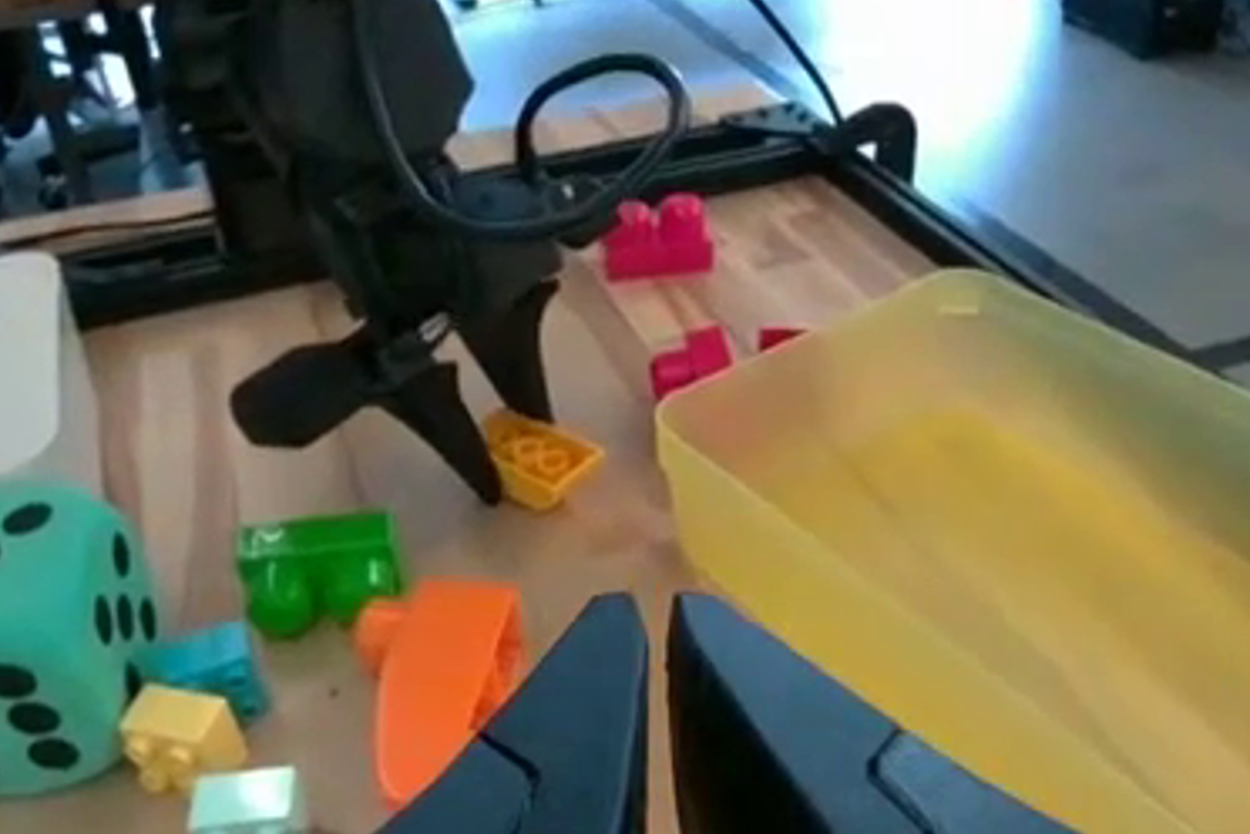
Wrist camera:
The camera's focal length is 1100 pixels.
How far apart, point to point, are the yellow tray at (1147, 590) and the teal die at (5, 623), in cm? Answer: Around 41.0 centimetres, point to point.
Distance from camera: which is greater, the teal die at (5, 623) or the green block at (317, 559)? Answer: the green block
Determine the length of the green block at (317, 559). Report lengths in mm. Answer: I'd guess 60 millimetres.
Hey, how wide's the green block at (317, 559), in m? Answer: Something like 0.040 metres.
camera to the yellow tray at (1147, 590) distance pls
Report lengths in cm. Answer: Estimated at 42.3 centimetres.
